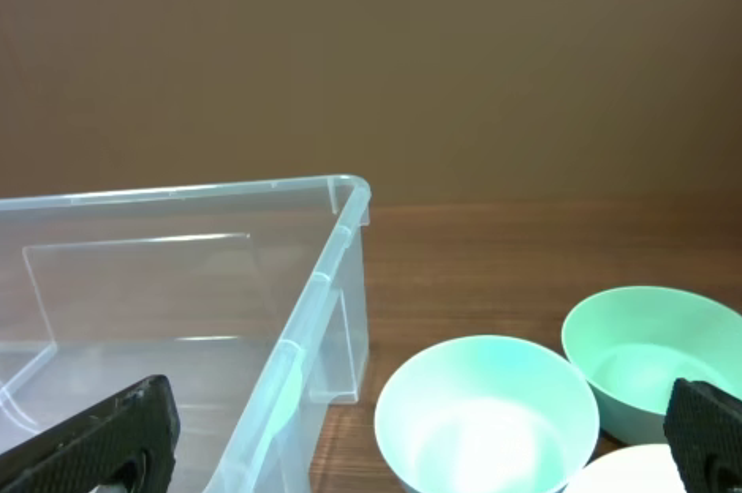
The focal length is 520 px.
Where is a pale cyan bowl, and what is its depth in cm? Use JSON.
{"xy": [488, 411], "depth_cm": 32.6}
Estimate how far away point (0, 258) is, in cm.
40.3
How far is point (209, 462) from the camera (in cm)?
31.0
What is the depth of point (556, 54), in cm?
55.1
